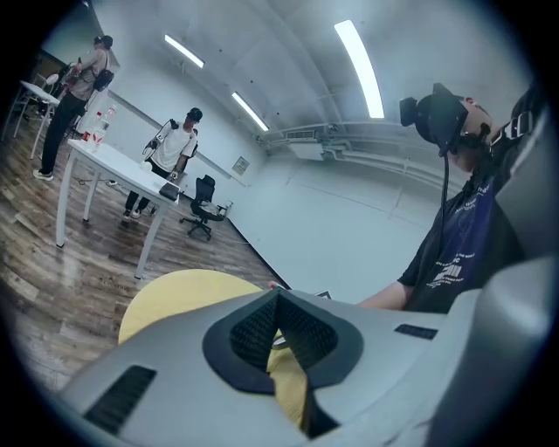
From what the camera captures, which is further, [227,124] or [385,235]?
[227,124]

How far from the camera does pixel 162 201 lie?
0.723m

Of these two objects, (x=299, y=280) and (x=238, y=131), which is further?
(x=238, y=131)

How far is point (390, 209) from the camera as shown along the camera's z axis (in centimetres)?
205.8

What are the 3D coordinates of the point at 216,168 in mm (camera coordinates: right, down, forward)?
(-2348, -2020, 4391)

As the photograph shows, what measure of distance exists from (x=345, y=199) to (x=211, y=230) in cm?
330.2

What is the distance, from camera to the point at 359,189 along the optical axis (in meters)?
2.586

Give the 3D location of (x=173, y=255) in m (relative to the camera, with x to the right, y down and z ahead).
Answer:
(-1.380, 0.431, 1.410)

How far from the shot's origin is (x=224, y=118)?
12.290 ft

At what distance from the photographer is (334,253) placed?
2.417 metres

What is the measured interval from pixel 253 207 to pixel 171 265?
344.6 cm

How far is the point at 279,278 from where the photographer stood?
287.2cm

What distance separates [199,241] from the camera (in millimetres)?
2225

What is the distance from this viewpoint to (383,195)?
2.215 metres

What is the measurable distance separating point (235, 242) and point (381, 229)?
133.42 inches

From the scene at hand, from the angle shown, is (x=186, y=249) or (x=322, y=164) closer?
(x=186, y=249)

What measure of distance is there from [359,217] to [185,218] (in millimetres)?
3544

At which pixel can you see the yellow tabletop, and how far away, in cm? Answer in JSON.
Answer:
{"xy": [174, 293], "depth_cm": 29.3}
